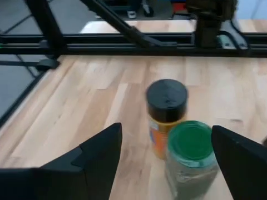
Input: how far is the green-lidded jar @ (192,150) off the gripper centerline, left or right? I need it in millimeters.
Output: Right by 22 mm
Input: What is the depth gap between the gripper fingertips and the dark-lidded jar @ (167,111), along the approach direction only? I need it in millimeters.
Output: 65 mm
Input: What is the distance between the camera and the green-lidded jar @ (192,150)? I need it in millimeters.
Output: 145 mm
Input: wrist view, fingers at the green-lidded jar @ (192,150), up or down?
Output: Down
